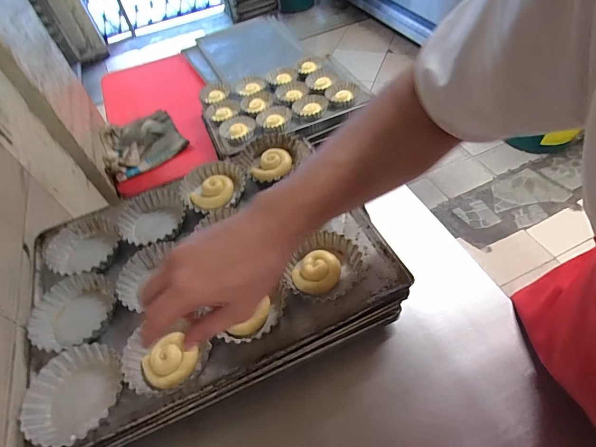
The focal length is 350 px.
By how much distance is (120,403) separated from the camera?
15.34 inches

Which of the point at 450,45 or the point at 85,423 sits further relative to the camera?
the point at 85,423

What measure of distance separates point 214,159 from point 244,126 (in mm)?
189

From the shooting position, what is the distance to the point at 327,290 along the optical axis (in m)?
0.433

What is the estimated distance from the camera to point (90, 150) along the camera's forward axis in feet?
3.053

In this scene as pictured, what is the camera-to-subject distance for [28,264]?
50.3cm

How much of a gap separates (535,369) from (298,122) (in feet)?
2.499

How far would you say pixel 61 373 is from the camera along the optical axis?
16.08 inches

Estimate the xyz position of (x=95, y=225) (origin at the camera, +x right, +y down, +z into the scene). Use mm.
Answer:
(-309, 3, 535)

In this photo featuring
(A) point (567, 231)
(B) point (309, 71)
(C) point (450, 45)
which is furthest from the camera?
(A) point (567, 231)

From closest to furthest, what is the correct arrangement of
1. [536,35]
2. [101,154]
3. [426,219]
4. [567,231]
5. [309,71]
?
[536,35]
[426,219]
[101,154]
[309,71]
[567,231]

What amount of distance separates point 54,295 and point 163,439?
0.238m

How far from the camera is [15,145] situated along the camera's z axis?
2.000 ft

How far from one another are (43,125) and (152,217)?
418mm

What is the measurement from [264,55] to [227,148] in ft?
2.389

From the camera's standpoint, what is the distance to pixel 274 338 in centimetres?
39.9

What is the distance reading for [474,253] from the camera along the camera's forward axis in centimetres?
152.0

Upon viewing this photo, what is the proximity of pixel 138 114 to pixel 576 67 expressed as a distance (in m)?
1.720

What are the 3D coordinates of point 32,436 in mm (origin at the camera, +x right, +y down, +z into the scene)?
(-268, 215, 356)

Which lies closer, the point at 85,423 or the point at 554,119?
the point at 554,119

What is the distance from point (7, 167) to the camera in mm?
561

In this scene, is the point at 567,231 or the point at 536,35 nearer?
the point at 536,35

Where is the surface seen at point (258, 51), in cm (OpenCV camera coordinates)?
(-16.5, -72.5, 148.7)
